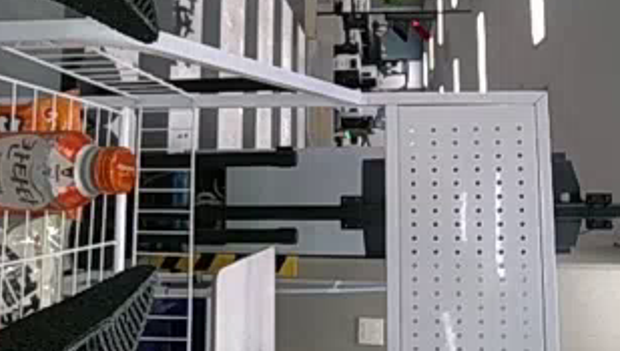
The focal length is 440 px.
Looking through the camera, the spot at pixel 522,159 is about 19.6 in away.
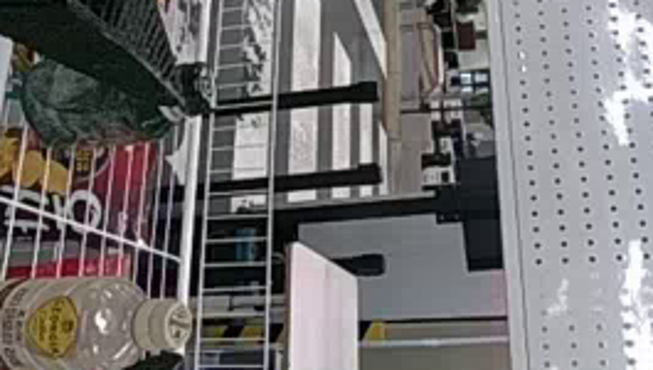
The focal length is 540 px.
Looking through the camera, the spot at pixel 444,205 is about 56.8 in away.
